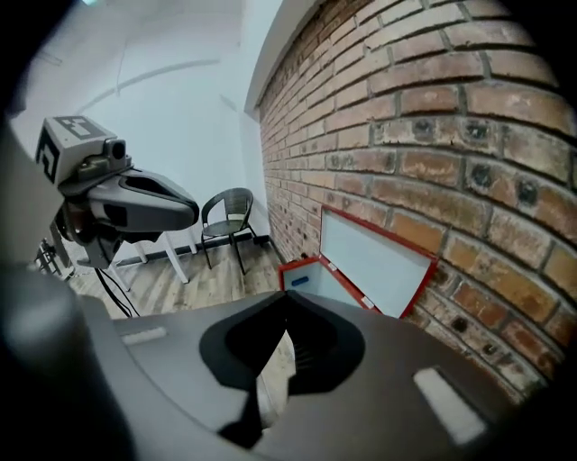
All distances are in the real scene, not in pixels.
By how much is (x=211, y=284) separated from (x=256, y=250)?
0.59m

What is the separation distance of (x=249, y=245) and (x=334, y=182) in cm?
138.4

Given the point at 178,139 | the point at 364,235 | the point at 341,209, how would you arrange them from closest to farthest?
the point at 364,235
the point at 341,209
the point at 178,139

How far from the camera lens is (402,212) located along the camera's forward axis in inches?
8.95

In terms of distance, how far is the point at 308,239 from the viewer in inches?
26.32

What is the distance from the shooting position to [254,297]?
0.09 metres

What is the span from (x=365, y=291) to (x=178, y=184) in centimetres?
169.1

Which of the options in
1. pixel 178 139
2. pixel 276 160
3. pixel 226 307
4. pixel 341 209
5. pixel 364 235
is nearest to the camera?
pixel 226 307

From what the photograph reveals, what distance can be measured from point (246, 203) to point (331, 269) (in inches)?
42.30

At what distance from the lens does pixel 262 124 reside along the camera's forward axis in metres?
1.03

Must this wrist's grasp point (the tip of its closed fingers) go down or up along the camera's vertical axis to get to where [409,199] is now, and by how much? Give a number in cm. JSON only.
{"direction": "up", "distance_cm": 10.3}

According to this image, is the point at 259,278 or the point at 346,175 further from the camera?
the point at 259,278

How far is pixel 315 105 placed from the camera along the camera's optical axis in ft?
1.27

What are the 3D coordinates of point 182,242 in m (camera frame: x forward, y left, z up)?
(1.370, 1.266, -0.204)

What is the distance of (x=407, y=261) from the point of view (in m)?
0.22

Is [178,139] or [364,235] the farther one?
[178,139]

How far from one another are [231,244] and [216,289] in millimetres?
711

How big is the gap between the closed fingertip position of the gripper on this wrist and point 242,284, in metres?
1.10

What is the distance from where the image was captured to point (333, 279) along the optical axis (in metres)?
0.47

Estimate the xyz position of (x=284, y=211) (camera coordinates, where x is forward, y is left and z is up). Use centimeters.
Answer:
(92.6, 3.1, 10.0)

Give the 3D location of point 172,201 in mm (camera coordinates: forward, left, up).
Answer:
(99, 104, 22)

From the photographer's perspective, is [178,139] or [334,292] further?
[178,139]

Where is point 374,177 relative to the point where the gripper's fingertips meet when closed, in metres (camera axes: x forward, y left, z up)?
(0.167, -0.204, 0.163)

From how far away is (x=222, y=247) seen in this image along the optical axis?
5.128ft

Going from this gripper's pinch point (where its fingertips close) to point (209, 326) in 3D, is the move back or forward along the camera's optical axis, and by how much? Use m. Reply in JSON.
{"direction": "back", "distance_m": 0.056}

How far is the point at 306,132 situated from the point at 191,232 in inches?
61.48

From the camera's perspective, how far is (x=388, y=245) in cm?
26.9
